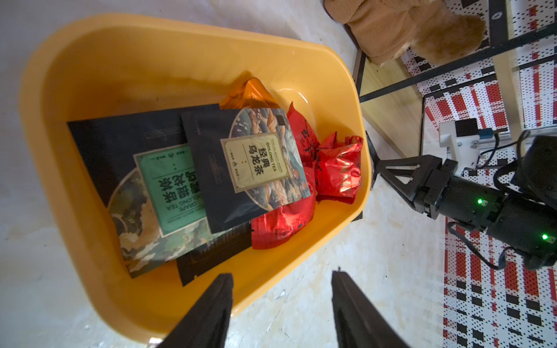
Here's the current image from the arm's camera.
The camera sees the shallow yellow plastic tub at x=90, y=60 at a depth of 0.102 m.
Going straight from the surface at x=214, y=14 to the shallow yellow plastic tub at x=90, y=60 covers 0.132 m.
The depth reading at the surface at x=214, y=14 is 0.192 m.
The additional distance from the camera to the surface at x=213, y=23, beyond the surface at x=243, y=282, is 0.056 m.
